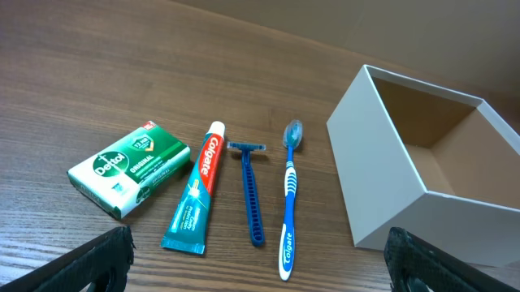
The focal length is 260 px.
Q: Is the green soap carton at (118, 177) right of the gripper or left of it? Answer in JSON.
A: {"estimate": "left"}
Q: Question for the scene: gripper goes 6 cm ahead in its facing direction — is the green soap carton still beyond it? Answer in JSON.
A: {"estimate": true}
